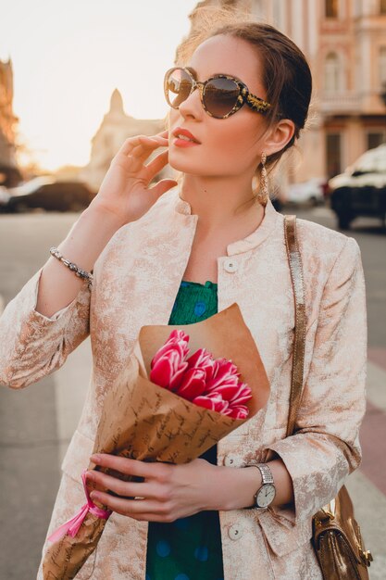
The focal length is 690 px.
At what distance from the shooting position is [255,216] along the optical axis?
1.59 m

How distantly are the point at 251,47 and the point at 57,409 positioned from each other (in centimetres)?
358

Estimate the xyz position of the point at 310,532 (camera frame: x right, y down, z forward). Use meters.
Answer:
(0.25, 0.52, 1.46)

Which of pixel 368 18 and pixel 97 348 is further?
pixel 368 18

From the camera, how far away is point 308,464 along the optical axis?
1.35 meters

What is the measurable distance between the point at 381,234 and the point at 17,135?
6205 centimetres

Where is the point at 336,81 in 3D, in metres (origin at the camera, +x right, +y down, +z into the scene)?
(8.07, -11.74, 38.53)

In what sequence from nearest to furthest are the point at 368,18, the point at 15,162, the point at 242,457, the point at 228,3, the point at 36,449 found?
1. the point at 242,457
2. the point at 228,3
3. the point at 36,449
4. the point at 368,18
5. the point at 15,162

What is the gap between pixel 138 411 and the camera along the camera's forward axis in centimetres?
108

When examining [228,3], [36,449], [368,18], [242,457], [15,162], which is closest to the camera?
[242,457]

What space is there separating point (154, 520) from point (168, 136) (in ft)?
2.71

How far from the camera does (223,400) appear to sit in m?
1.06

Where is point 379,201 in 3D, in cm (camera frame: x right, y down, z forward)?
(351, -166, 1285)

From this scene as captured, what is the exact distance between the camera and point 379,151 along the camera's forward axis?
13578 mm

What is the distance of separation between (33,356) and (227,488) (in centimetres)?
48

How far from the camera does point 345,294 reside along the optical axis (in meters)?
1.47

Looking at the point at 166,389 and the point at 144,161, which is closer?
the point at 166,389

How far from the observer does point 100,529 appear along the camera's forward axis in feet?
4.14

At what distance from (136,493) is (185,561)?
330mm

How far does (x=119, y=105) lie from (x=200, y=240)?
3.69 feet

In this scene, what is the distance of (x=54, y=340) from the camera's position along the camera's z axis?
144 centimetres

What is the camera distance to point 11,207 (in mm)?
26375

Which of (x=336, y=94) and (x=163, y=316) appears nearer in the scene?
(x=163, y=316)
